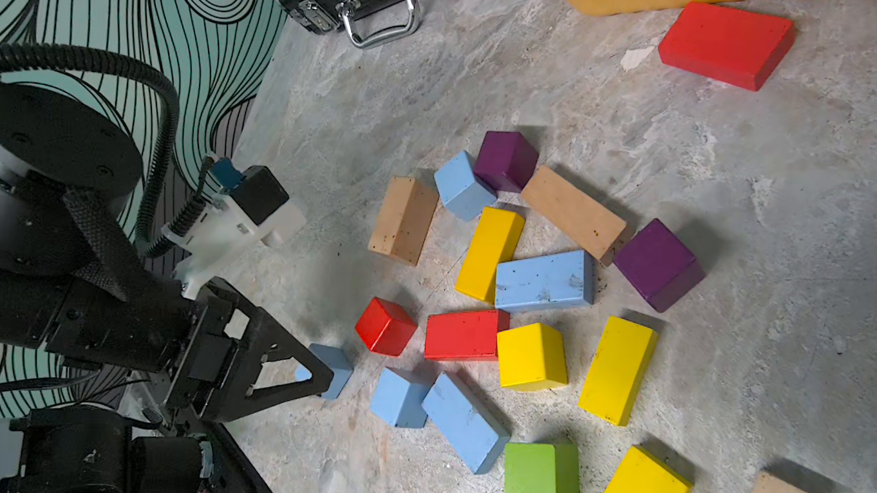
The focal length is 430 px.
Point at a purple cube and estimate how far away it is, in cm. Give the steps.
Pixel: (655, 260)
Endpoints: (634, 237), (684, 294)
Apparent size = sqrt((684 - 634)^2 + (294 - 237)^2) = 76 px
Physical size: about 3.6 cm
Depth = focal length * physical size / apparent size = 430 * 3.6 / 76 = 20.4 cm
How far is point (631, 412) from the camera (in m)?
0.23
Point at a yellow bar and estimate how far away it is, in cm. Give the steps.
Pixel: (500, 226)
Endpoints: (473, 297), (506, 211)
Apparent size = sqrt((506 - 473)^2 + (297 - 211)^2) = 92 px
Physical size: about 5.9 cm
Depth = focal length * physical size / apparent size = 430 * 5.9 / 92 = 27.6 cm
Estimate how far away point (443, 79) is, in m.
0.39
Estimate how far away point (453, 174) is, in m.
0.31
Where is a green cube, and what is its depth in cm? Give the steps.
Pixel: (543, 467)
Endpoints: (505, 477), (579, 477)
Apparent size = 579 - 505 = 74 px
Physical size: about 4.0 cm
Depth = focal length * physical size / apparent size = 430 * 4.0 / 74 = 23.2 cm
